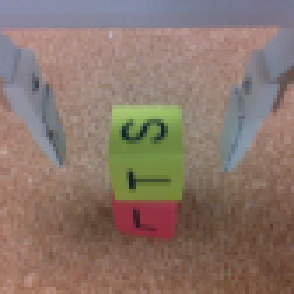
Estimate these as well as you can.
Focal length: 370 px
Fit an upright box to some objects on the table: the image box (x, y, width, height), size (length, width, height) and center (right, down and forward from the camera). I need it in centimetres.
- red letter block: [112, 196, 66, 42]; [3.4, 0.5, 3.5]; [0.0, 4.1, 20.5] cm

